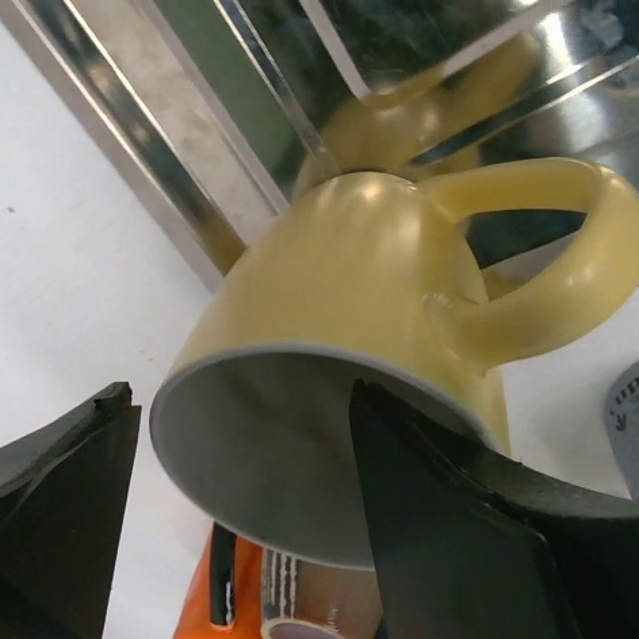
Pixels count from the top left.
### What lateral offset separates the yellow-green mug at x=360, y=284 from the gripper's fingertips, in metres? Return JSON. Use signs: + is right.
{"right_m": 0.023}

